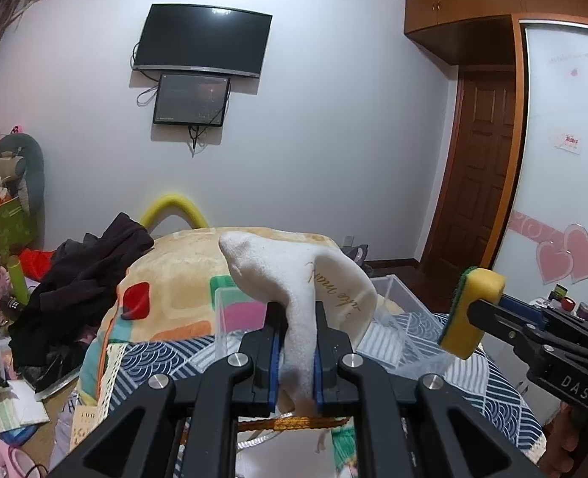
how far away is the smaller screen at (191, 99) from the camera in this shot
Measure in cm. -> 117.0
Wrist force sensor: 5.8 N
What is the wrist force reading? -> 5.8 N
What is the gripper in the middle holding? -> A white cloth
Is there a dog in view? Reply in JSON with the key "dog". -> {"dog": false}
What distance is the wooden door at (483, 174) from the camera at (cm)? -> 162.8
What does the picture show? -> A cluttered bedroom with a bed, two wall-mounted screens and a wooden door, seen past black robotic gripper parts.
